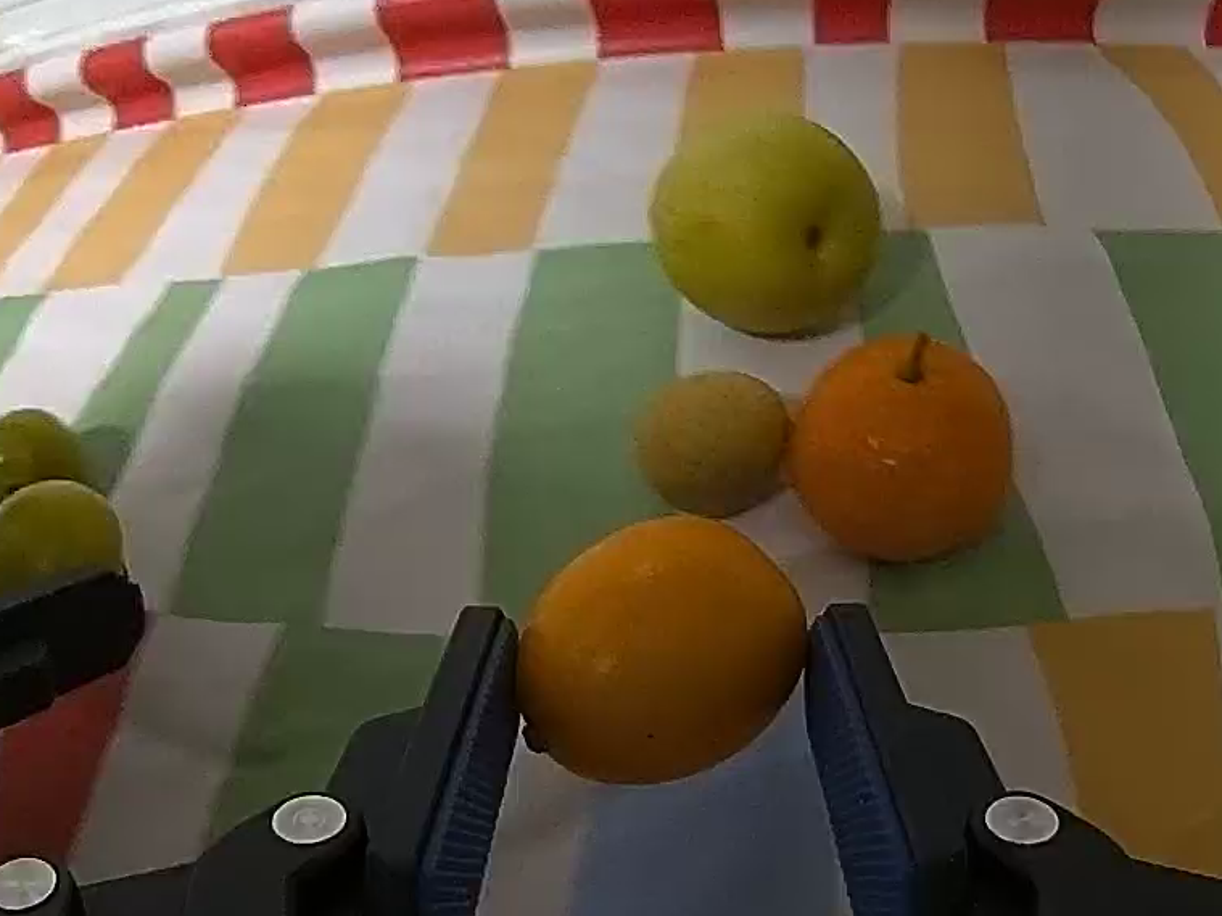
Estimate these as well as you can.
### Moving at the same steady speed straight from the camera, which could the gripper reach first, the green apple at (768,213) or the larger yellow fruit at (660,649)?
(1) the larger yellow fruit (2) the green apple
(1) the larger yellow fruit

### If the small lime-like fruit at (52,525) and the green apple traded places, would the small lime-like fruit at (52,525) then be on the left or right of the green apple in the photo?
(1) left (2) right
(2) right

### Does the green apple fall short of being as close to the camera as the larger yellow fruit at (660,649)?
(1) yes (2) no
(1) yes

### If you cut the photo vertically between the green apple and the small lime-like fruit at (52,525), would the small lime-like fruit at (52,525) be on the left-hand piece?
(1) no (2) yes
(2) yes

